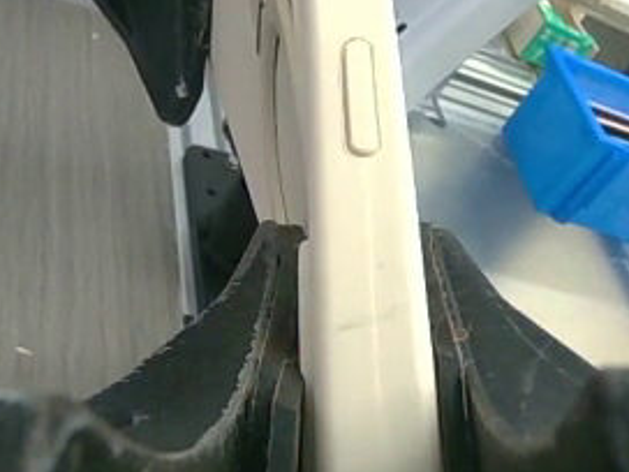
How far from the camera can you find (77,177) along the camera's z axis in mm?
624

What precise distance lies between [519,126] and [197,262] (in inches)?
17.87

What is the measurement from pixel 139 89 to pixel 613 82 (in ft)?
1.657

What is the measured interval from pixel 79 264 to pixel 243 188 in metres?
0.124

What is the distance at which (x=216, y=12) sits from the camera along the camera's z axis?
20.1 centimetres

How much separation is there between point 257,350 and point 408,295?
17 mm

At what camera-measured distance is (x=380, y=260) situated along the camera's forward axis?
0.090m

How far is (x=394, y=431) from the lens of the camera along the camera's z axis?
8.4 cm

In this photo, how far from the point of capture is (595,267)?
88.4 cm

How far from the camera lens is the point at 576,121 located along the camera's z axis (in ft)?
2.786

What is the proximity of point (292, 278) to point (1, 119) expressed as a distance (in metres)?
0.556

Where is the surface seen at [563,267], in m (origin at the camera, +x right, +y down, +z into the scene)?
(0.236, 0.029, 0.854)

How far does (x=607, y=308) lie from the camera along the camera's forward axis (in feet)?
2.768

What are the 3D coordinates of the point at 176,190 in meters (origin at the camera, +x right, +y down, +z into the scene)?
(-0.098, -0.034, 0.665)

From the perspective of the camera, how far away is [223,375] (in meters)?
0.087

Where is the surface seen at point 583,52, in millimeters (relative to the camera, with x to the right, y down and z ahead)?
(343, -233, 1116)

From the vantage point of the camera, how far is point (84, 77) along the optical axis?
69.8 cm
